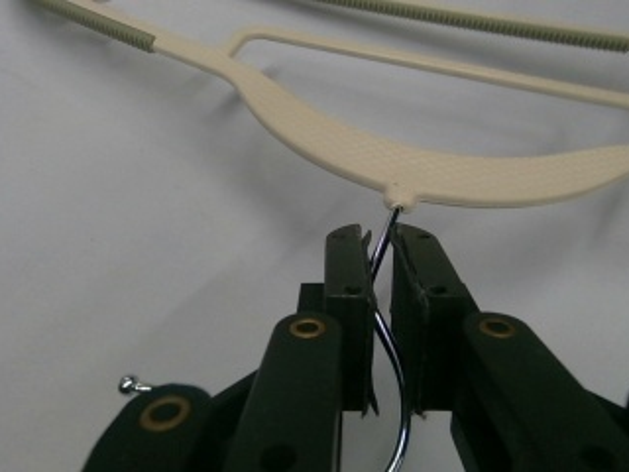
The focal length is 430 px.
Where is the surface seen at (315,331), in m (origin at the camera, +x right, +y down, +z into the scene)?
(0.000, 0.016, 0.070)

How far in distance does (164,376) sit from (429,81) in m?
0.15

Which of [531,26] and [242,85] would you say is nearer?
[242,85]

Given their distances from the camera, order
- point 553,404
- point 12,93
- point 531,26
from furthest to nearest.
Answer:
1. point 531,26
2. point 12,93
3. point 553,404

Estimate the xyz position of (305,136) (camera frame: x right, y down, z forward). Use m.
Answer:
(-0.002, -0.024, 0.102)

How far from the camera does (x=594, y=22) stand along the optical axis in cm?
20.7

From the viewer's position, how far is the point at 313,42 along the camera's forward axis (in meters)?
0.19

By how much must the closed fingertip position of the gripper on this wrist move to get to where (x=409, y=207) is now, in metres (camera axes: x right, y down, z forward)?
(0.006, -0.014, -0.020)

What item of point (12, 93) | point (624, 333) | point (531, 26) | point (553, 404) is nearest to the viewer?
point (553, 404)

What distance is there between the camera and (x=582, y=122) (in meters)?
0.17

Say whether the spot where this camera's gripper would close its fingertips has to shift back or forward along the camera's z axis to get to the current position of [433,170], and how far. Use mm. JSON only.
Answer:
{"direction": "back", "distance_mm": 17}

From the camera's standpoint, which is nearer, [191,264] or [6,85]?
[191,264]

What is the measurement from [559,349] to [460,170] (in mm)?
73

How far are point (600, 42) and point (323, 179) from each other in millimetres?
150

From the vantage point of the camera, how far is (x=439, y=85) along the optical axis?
0.594ft

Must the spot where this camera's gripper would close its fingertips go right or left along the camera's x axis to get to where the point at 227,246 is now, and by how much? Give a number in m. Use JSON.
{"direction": "left", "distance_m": 0.043}

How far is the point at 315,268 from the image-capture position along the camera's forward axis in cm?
13.8

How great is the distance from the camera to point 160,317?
5.09 inches

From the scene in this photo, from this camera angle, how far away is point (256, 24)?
0.636ft

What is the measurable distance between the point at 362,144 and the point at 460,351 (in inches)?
2.04

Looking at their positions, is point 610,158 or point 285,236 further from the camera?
point 285,236

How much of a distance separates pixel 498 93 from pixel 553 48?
0.152ft

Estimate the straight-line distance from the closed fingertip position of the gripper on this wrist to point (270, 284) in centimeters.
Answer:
3.7

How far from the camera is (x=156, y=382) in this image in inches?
4.74

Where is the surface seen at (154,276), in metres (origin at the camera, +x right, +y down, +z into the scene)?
(-0.050, 0.013, 0.136)

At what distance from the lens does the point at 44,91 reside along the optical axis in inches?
6.73

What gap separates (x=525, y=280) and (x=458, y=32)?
127 mm
